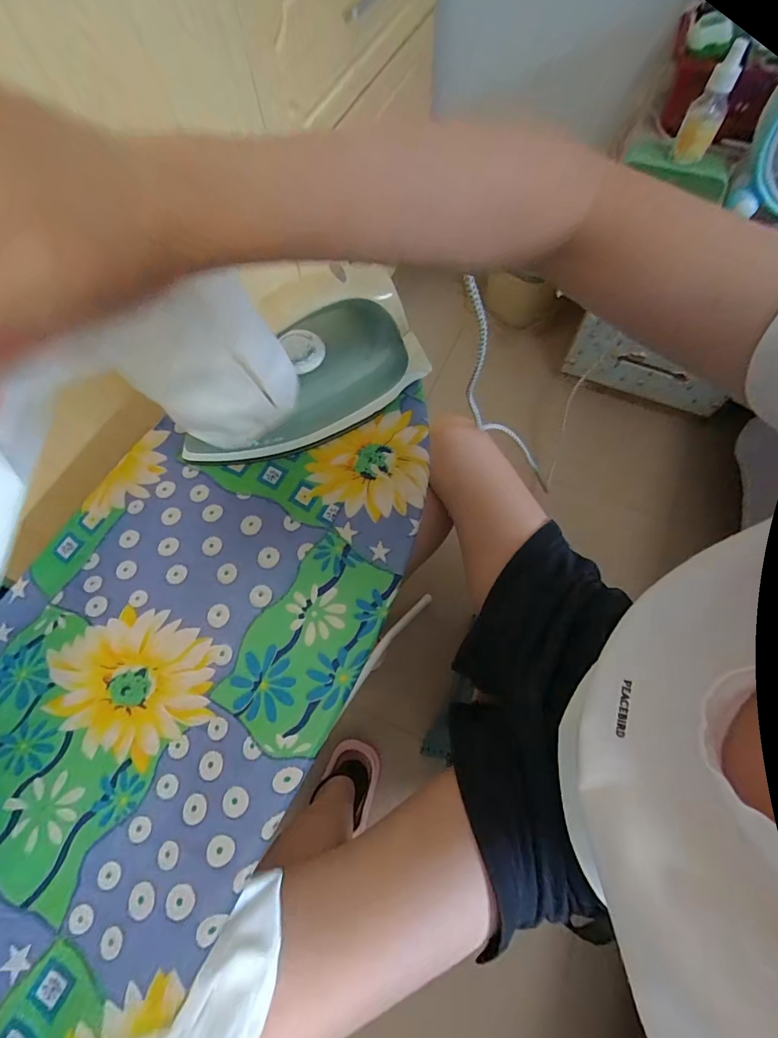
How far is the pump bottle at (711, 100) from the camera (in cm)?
56.9
